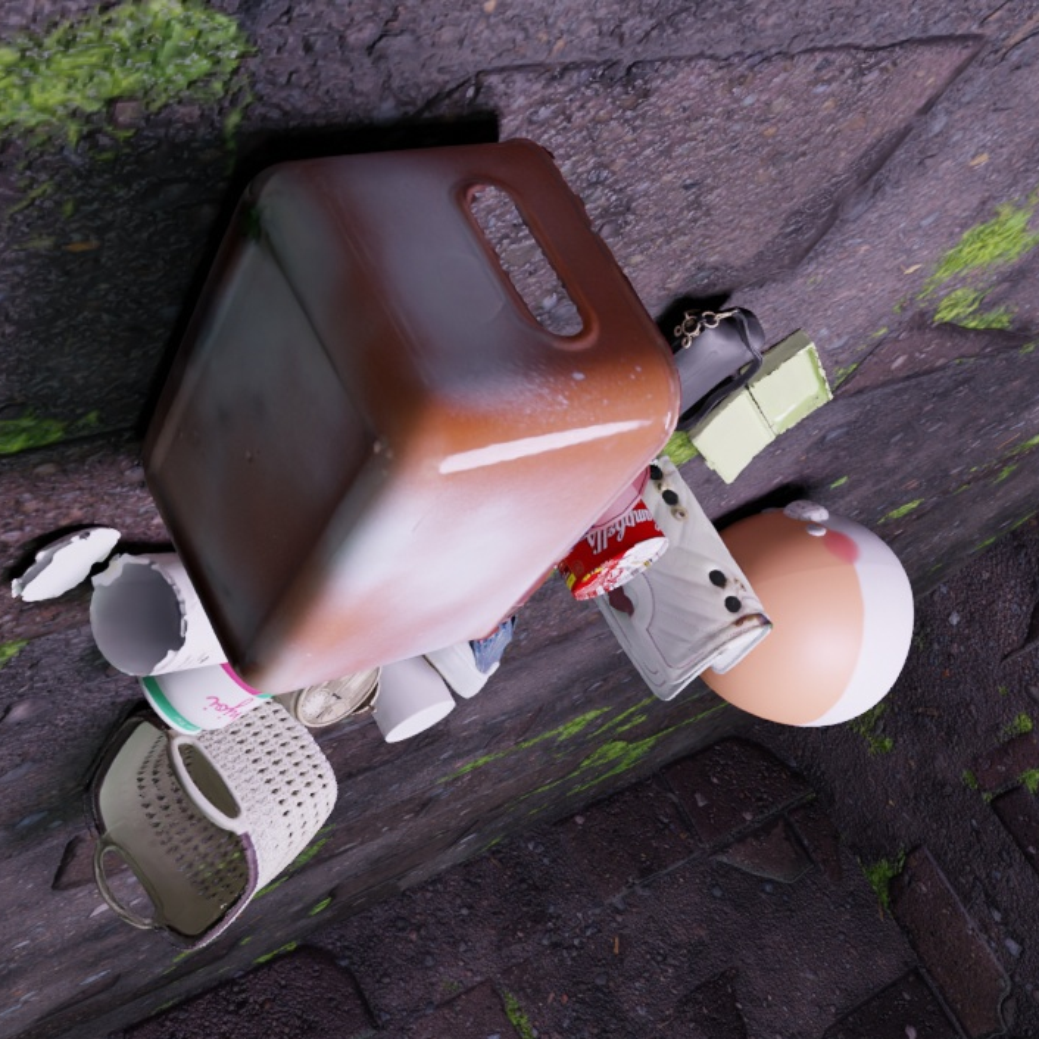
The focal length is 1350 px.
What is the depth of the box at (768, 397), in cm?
122.7
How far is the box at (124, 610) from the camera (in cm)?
85.3
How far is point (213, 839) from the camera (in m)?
1.108
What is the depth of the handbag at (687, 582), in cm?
121.5
